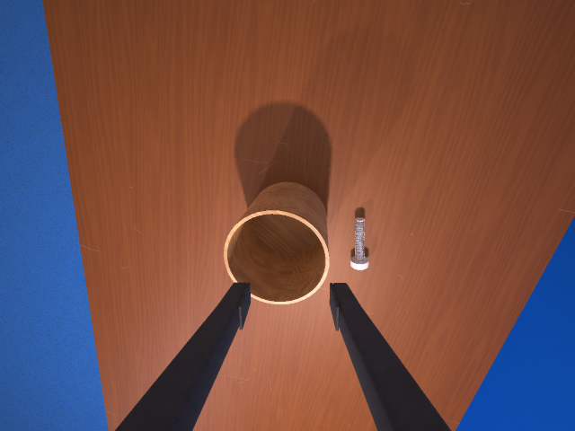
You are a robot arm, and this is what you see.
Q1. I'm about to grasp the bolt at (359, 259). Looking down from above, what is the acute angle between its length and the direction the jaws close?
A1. 86 deg

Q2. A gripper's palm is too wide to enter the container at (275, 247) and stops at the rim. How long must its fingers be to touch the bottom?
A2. 9cm

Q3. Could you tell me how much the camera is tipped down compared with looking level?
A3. 69 deg

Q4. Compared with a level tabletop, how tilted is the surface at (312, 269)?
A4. 90 deg

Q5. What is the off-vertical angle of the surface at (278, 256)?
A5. 1 deg

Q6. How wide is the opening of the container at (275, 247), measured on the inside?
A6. 8cm

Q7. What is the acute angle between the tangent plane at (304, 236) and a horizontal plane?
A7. 0 deg

